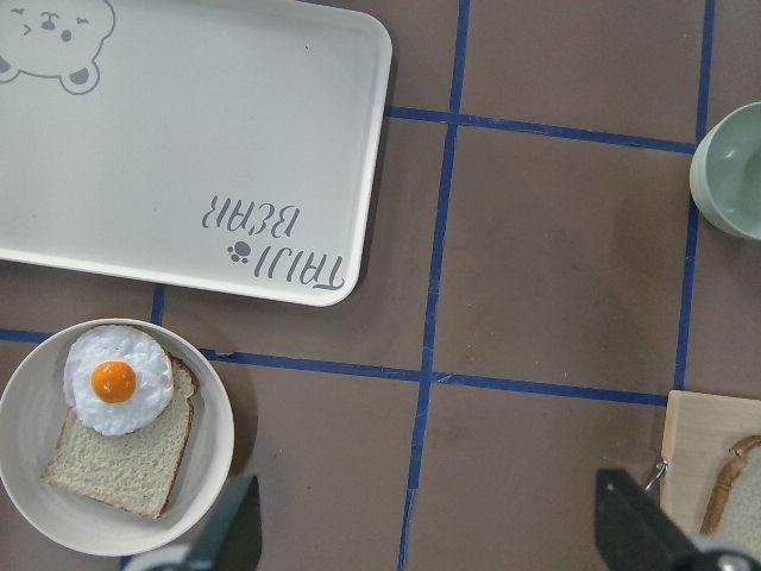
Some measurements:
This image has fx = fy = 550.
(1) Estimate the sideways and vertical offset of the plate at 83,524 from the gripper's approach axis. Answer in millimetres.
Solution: left 270 millimetres; down 175 millimetres
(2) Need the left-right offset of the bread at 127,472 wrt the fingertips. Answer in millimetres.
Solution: left 230 millimetres
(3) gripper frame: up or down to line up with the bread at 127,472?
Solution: down
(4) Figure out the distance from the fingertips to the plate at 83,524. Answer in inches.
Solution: 17.2 inches
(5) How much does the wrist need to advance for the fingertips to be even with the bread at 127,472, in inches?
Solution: 11.7 inches
